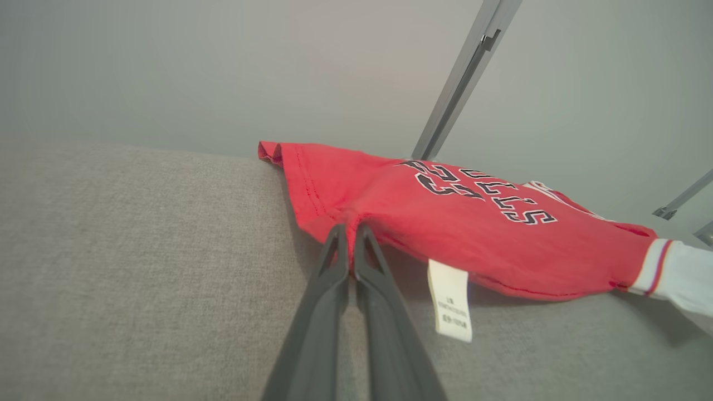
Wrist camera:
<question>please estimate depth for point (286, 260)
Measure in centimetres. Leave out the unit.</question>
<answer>15.4</answer>
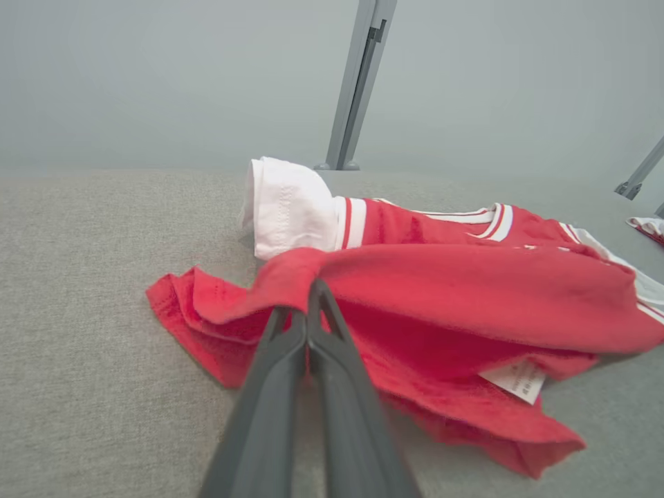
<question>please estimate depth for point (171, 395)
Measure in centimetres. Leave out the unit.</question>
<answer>16.0</answer>
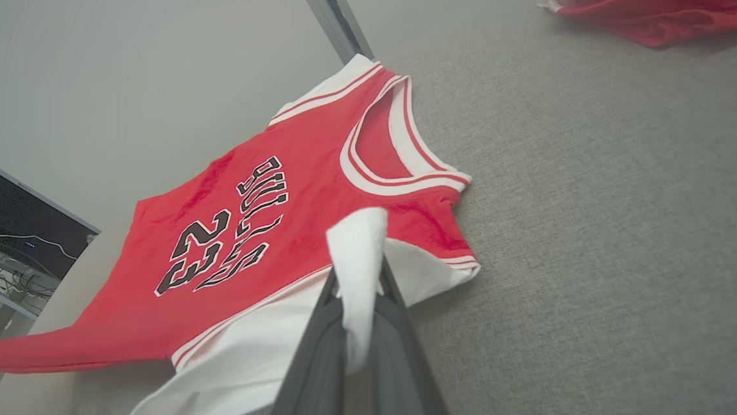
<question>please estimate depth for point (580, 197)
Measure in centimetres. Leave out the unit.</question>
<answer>16.9</answer>
